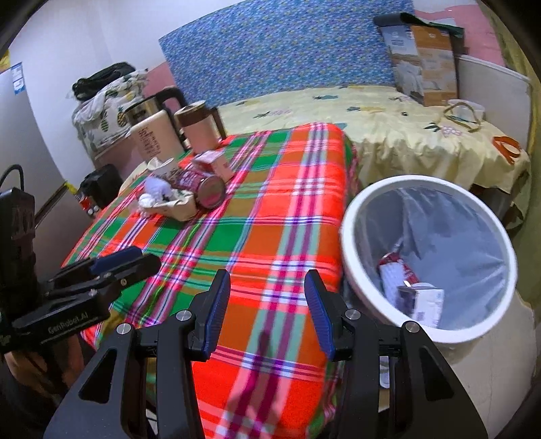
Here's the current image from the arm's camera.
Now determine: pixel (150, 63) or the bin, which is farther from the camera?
Pixel (150, 63)

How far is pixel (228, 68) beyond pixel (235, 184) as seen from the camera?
About 850 mm

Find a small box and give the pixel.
(423, 301)

